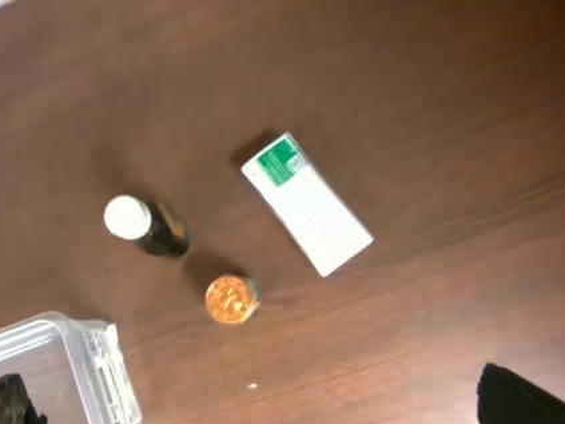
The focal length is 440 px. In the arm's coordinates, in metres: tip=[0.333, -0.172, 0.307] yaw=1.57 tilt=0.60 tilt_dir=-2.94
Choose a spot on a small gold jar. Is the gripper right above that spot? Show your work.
Small gold jar: at (230, 300)
Where the gripper would land: (283, 329)
Offset right in the image: about -0.042 m
Offset up in the image: about 0.026 m
Image right, in the arm's axes = (cos(yaw), sin(yaw)) = (cos(1.57), sin(1.57)) = (0.001, 1.000)
Image up, in the arm's axes = (-sin(yaw), cos(yaw)) = (-1.000, 0.001)
Move = offset right * image right + offset up * image up = -0.042 * (0.001, 1.000) + 0.026 * (-1.000, 0.001) = (-0.026, -0.042) m
New position = tip + move = (0.333, -0.172) + (-0.026, -0.042) = (0.307, -0.214) m
Distance to move = sqrt((-0.026)^2 + (-0.042)^2) = 0.049 m
Lined up (within 0.02 m)? 0.049 >= 0.02, so no
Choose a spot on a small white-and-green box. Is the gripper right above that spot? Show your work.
Small white-and-green box: at (306, 202)
Where the gripper would land: (283, 329)
Offset right in the image: about 0.022 m
Offset up in the image: about 0.113 m
Image right, in the arm's axes = (cos(yaw), sin(yaw)) = (cos(1.57), sin(1.57)) = (0.001, 1.000)
Image up, in the arm's axes = (-sin(yaw), cos(yaw)) = (-1.000, 0.001)
Move = offset right * image right + offset up * image up = 0.022 * (0.001, 1.000) + 0.113 * (-1.000, 0.001) = (-0.113, 0.022) m
New position = tip + move = (0.333, -0.172) + (-0.113, 0.022) = (0.220, -0.150) m
Distance to move = sqrt((-0.113)^2 + 0.022^2) = 0.115 m
Lined up (within 0.02 m)? 0.115 >= 0.02, so no
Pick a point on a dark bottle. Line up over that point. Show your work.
Dark bottle: at (147, 224)
Where the gripper would land: (283, 329)
Offset right in the image: about -0.095 m
Offset up in the image: about 0.080 m
Image right, in the arm's axes = (cos(yaw), sin(yaw)) = (cos(1.57), sin(1.57)) = (0.001, 1.000)
Image up, in the arm's axes = (-sin(yaw), cos(yaw)) = (-1.000, 0.001)
Move = offset right * image right + offset up * image up = -0.095 * (0.001, 1.000) + 0.080 * (-1.000, 0.001) = (-0.080, -0.095) m
New position = tip + move = (0.333, -0.172) + (-0.080, -0.095) = (0.253, -0.267) m
Distance to move = sqrt((-0.080)^2 + (-0.095)^2) = 0.124 m
Lined up already (within 0.02 m)? 0.124 >= 0.02, so no
